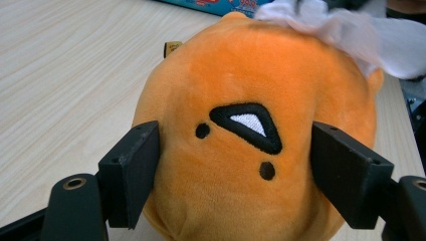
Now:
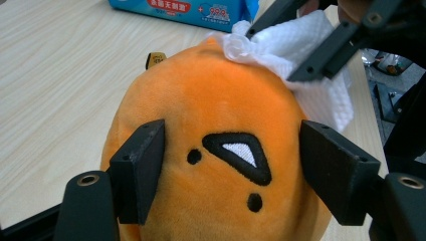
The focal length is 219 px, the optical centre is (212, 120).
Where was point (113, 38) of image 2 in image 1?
[144, 25]
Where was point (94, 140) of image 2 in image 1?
[130, 118]
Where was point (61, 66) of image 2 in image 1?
[96, 49]
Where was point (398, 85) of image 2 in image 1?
[418, 92]
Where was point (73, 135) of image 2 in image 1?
[109, 112]
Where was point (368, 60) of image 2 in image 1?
hidden
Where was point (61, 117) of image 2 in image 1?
[98, 96]
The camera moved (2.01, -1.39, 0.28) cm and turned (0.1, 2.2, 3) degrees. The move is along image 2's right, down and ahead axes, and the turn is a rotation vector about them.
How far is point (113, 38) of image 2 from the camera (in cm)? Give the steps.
In image 1: (144, 25)
Lens distortion: small
With the camera's turn undone = (144, 25) rotated by (-0.1, -2.2, -3) degrees = (130, 28)
Shift in x = 130 - 113 = 17 px
Pixels from centre = 130 - 212 = -82 px
Depth = (focal length · move right - pixels from centre · move ahead) / shift = (219 · 2.01 - (-82) · 0.28) / 17 = (440.19 - (-22.96)) / 17 = 463.15 / 17 = 27.2 cm
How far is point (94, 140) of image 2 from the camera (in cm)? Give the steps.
In image 1: (130, 118)
Lens distortion: small
With the camera's turn undone = (130, 118) rotated by (-0.1, -2.2, -3) degrees = (120, 123)
Shift in x = 120 - 94 = 26 px
Pixels from centre = 120 - 212 = -92 px
Depth = (focal length · move right - pixels from centre · move ahead) / shift = (219 · 2.01 - (-92) · 0.28) / 26 = (440.19 - (-25.76)) / 26 = 465.95 / 26 = 17.9 cm
